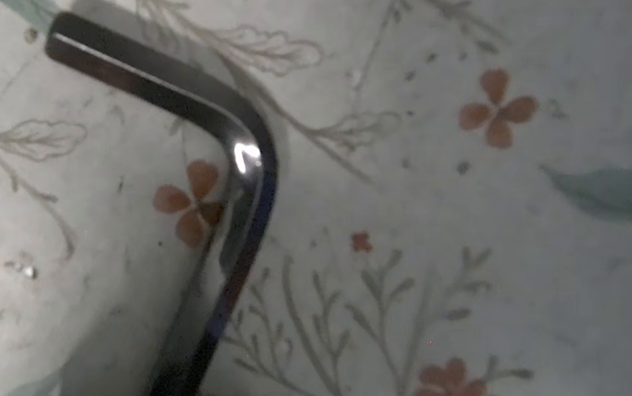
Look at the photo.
how far away is the point at (473,303) from the camera in this shot
Round it.
Answer:
11 centimeters.
Please report the distance between the lens and the point at (361,96). Round it.
Answer:
10 centimeters.
Could you estimate how far the point at (63,318) is from the camera? Round it.
Answer:
9 centimeters.
